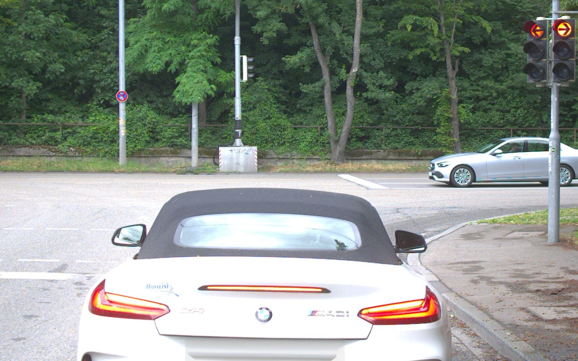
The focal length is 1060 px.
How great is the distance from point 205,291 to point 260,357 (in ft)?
1.23

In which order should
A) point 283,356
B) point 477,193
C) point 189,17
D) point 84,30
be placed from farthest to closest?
point 84,30, point 189,17, point 477,193, point 283,356

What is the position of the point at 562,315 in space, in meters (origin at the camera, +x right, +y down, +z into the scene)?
(2.45, 1.21, 9.51)

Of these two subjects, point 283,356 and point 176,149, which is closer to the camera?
point 283,356

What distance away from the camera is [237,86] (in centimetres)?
4108

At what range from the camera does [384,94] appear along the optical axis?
132 ft

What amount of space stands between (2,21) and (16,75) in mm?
7216

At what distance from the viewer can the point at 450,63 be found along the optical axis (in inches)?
1703

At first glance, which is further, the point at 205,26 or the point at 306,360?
the point at 205,26

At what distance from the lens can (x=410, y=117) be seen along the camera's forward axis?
135ft

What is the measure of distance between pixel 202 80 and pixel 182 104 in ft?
10.8

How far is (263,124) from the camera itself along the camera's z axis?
41077 mm

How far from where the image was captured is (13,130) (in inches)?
1634

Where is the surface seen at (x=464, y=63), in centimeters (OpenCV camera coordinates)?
(700, -465, 4232)

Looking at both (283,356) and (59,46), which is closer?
(283,356)

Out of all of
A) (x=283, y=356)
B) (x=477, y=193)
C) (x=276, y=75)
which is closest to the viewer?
(x=283, y=356)

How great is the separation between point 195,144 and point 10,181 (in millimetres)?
9743

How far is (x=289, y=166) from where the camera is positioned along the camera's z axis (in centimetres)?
4022

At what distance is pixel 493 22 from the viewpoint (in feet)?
132

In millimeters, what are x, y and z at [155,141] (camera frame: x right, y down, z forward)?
(-5158, -1501, 41024)

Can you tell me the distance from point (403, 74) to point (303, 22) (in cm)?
538

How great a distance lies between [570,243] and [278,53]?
29.7m

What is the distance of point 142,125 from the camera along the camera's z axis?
40.9 m
